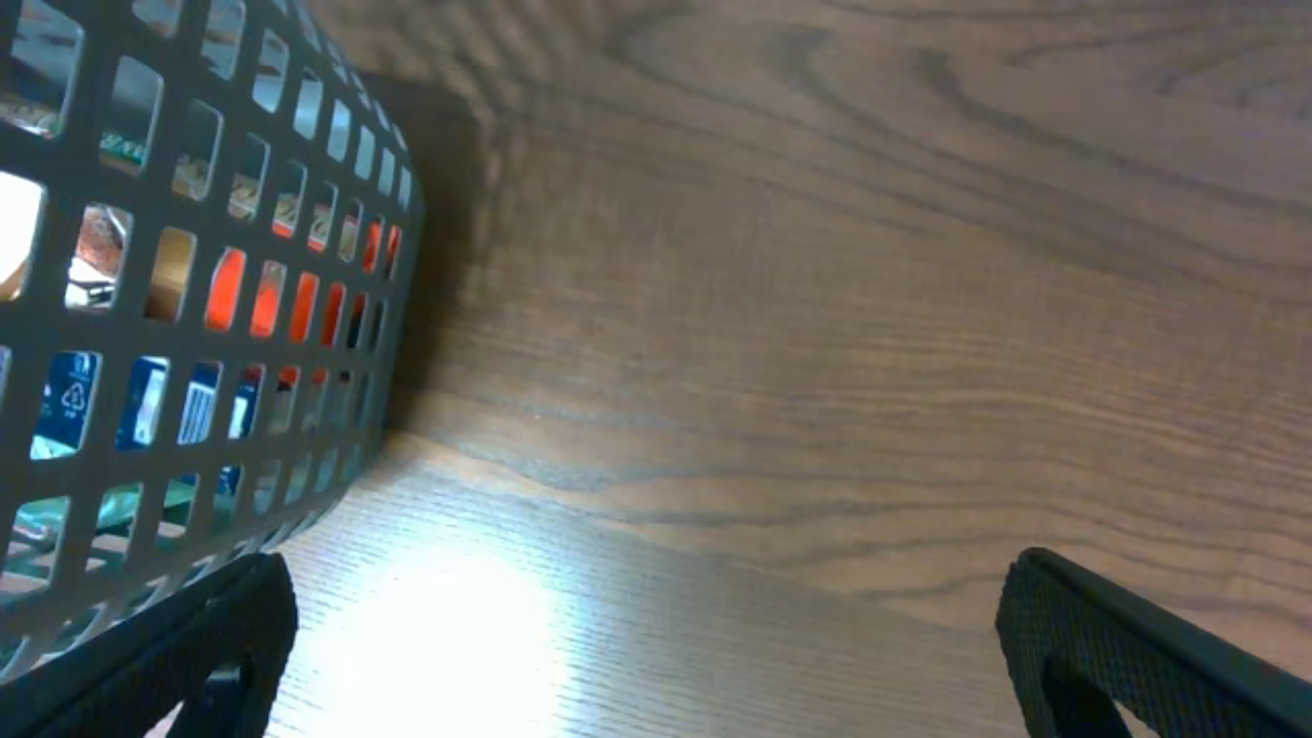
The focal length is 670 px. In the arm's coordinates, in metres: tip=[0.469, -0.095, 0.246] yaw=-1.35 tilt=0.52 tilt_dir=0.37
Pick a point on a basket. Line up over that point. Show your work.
Basket: pixel (212, 203)
Where the gripper would land: (693, 476)
Gap right in the picture ≈ -0.135 m
Gap up in the picture ≈ 0.089 m
Picture right, in the arm's axes = (cos(yaw), sin(yaw)) = (cos(-1.35), sin(-1.35)) = (0.219, -0.976)
Picture up, in the arm's axes = (-sin(yaw), cos(yaw)) = (0.976, 0.219)
Move = gap right × picture right + gap up × picture up = -0.135 × (0.219, -0.976) + 0.089 × (0.976, 0.219) = (0.057, 0.151) m
Target = tip + move = (0.469, -0.095) + (0.057, 0.151) = (0.526, 0.056) m
Length of the move = √(0.057² + 0.151²) = 0.161 m
Lined up before the move (within 0.02 m)? 0.161 ≥ 0.02, so no
